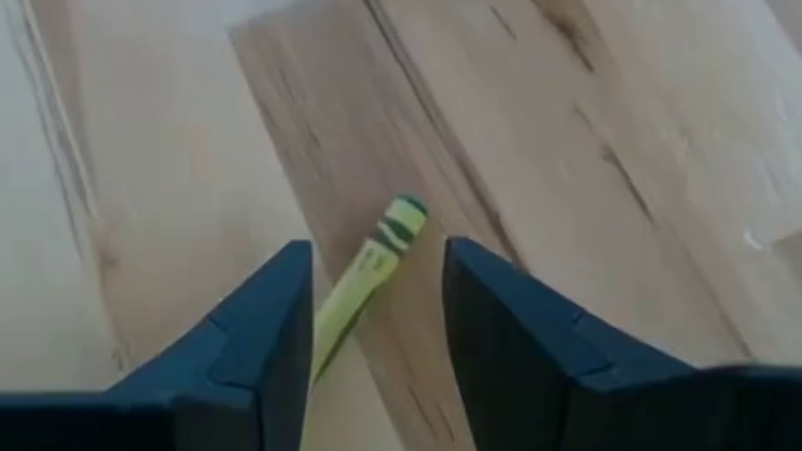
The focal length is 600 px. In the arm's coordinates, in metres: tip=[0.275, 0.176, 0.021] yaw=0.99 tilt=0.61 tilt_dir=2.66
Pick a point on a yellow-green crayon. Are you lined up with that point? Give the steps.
Yellow-green crayon: at (363, 278)
Spot straight below the gripper: (371, 273)
Gap right in the image ≈ -0.003 m
Gap up in the image ≈ -0.002 m
Image right, in the arm's axes = (cos(yaw), sin(yaw)) = (cos(0.99), sin(0.99)) = (0.549, 0.836)
Image up, in the arm's axes = (-sin(yaw), cos(yaw)) = (-0.836, 0.549)
Move = gap right · image right + gap up · image up = -0.003 · (0.549, 0.836) + (-0.002) · (-0.836, 0.549) = (0.000, -0.004) m
Goal = tip + move = (0.275, 0.176) + (0.000, -0.004) = (0.275, 0.172) m
Distance to move = √(0.000² + (-0.004)²) = 0.004 m
Lined up (within 0.02 m)? 0.004 < 0.02, so yes
